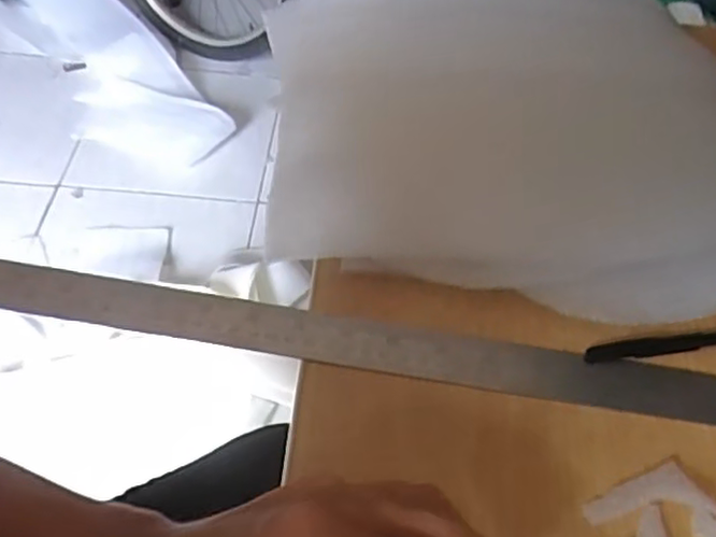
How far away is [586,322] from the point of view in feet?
1.21

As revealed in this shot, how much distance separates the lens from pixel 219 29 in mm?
1745

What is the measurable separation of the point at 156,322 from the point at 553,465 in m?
0.21

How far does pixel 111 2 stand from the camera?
1566mm

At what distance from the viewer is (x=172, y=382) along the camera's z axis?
1162 millimetres

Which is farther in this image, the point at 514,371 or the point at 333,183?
the point at 333,183

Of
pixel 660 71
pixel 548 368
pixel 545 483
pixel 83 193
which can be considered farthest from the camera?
pixel 83 193

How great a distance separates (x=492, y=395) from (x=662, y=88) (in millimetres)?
238

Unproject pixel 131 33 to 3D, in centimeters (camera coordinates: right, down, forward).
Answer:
(-51.6, -53.6, 157.2)

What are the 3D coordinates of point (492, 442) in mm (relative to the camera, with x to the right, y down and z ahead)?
(66, 85, 334)

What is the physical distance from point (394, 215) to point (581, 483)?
165 mm

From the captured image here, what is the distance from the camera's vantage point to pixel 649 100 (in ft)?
1.39

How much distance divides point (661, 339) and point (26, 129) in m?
1.45

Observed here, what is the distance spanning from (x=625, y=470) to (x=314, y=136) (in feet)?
0.81

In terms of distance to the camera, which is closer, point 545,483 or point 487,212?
point 545,483

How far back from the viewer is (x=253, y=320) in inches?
14.41

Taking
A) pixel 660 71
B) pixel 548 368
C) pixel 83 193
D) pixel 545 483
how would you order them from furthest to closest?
1. pixel 83 193
2. pixel 660 71
3. pixel 548 368
4. pixel 545 483

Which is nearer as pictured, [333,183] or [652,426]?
[652,426]

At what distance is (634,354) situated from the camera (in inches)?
14.36

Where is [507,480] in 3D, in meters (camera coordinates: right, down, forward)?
(0.072, 0.101, 0.324)

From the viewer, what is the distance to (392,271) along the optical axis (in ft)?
1.22

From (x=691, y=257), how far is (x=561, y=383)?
0.10 m

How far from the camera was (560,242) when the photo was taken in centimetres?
36.7
